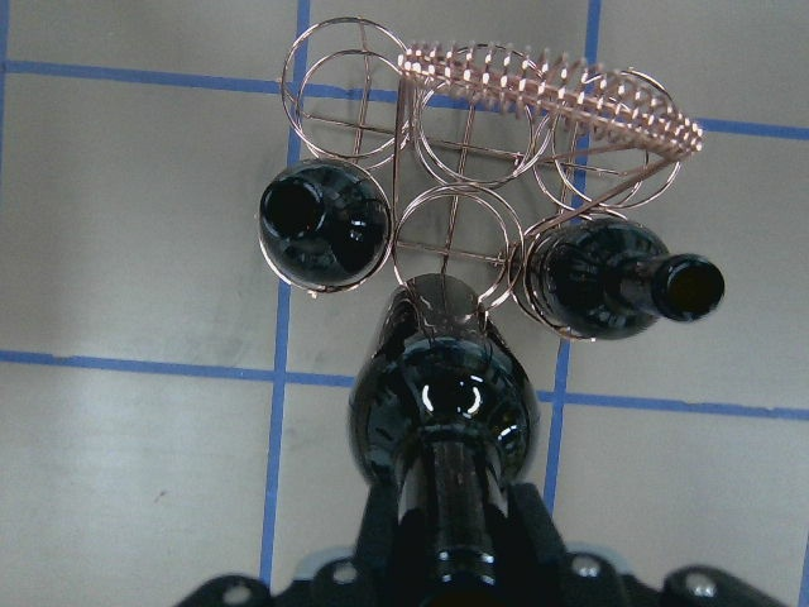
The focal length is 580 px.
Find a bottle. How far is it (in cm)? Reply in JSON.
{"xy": [602, 277], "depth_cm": 31.1}
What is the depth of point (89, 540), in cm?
49.8
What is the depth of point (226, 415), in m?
0.492
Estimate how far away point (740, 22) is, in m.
0.475
